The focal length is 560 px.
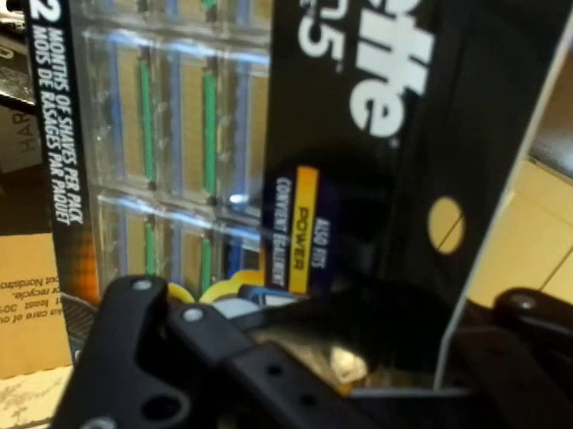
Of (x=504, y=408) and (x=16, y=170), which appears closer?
(x=504, y=408)

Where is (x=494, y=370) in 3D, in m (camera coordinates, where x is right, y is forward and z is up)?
(0.034, 0.095, -0.026)

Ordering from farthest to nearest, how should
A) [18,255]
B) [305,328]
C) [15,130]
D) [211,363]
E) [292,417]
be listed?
[15,130] → [18,255] → [305,328] → [211,363] → [292,417]

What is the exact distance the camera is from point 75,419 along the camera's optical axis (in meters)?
0.086

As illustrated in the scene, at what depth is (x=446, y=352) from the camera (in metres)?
0.106

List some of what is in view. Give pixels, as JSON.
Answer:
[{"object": "packet", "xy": [347, 87]}]

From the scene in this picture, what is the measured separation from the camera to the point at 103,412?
0.088m

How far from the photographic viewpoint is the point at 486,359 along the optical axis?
0.098 metres

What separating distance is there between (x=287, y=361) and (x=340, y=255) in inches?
1.27

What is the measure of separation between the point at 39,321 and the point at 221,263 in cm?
25.4

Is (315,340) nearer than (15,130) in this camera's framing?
Yes

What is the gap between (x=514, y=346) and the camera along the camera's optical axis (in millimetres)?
102

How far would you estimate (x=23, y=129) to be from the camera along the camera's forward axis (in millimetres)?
465

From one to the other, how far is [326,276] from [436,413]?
3.8cm

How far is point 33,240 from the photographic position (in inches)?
12.53

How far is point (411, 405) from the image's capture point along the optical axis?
0.092 meters

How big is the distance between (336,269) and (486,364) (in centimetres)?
3.5

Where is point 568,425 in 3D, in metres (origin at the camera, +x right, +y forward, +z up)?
(0.039, 0.080, -0.029)
